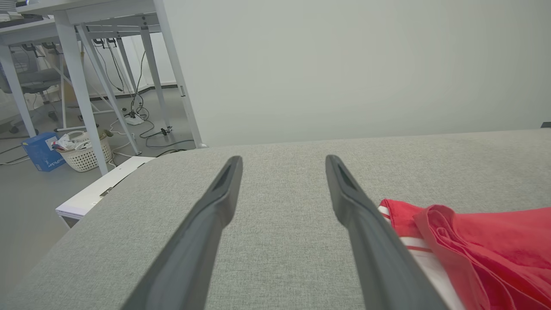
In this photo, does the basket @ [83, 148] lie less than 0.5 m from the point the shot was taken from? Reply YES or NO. NO
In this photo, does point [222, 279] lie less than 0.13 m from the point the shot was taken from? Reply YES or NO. NO
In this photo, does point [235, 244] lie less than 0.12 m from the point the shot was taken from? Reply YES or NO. NO
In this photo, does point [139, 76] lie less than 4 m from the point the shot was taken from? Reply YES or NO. YES
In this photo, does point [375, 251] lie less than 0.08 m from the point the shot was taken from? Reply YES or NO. YES
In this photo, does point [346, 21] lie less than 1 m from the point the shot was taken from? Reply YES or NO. YES
